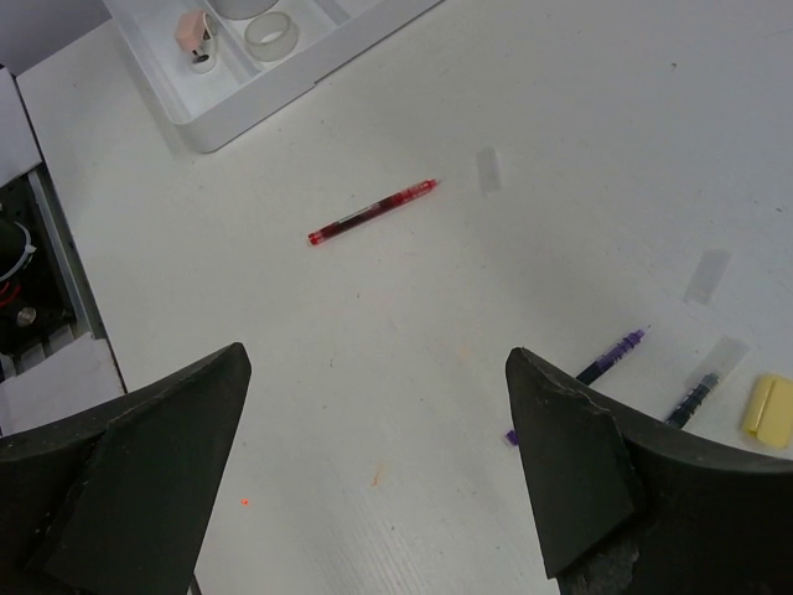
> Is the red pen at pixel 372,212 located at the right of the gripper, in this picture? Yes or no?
no
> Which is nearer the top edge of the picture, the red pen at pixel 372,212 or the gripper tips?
the red pen at pixel 372,212
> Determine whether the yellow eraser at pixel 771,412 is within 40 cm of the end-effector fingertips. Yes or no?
yes
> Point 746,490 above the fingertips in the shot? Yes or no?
no
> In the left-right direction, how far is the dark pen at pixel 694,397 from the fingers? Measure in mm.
right by 194 mm
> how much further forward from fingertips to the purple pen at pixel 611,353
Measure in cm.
9.8 cm
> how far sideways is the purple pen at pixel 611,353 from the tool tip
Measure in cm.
right by 14.9 cm
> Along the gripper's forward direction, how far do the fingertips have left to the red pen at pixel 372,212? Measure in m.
0.233 m
